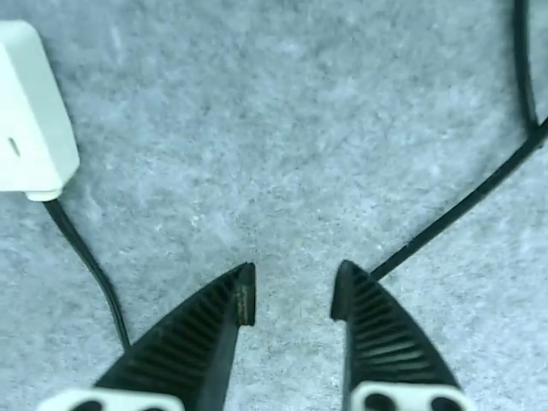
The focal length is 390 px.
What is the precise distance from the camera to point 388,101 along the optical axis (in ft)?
0.415

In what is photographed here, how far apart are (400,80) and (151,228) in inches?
4.22

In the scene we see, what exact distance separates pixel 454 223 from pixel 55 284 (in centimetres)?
17.2

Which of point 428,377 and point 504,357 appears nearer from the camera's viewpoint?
point 428,377

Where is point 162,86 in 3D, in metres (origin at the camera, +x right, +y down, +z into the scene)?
(-0.039, -0.038, 0.124)

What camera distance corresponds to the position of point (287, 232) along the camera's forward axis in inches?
6.12

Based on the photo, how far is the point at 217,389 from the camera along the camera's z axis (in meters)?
0.087

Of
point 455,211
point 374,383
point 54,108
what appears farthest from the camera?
point 455,211

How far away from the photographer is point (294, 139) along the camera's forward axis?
0.134 m

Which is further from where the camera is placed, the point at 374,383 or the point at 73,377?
the point at 73,377

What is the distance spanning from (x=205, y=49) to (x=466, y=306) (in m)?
0.155

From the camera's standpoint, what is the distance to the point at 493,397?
0.710ft

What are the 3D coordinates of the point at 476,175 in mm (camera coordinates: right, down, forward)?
(70, -11, 141)

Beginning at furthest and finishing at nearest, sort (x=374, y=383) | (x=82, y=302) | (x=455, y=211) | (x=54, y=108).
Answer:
(x=82, y=302) > (x=455, y=211) > (x=54, y=108) > (x=374, y=383)

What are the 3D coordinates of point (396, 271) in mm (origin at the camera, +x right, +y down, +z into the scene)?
(48, 28, 167)

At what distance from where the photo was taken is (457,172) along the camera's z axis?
14.1cm

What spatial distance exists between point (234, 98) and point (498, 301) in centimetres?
14.7

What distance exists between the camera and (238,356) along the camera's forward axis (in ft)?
0.649

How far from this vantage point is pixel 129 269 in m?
0.166

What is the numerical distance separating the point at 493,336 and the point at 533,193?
81 mm

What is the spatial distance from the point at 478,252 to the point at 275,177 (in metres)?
0.091

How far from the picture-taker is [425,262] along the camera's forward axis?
164 mm

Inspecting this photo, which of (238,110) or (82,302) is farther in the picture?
(82,302)
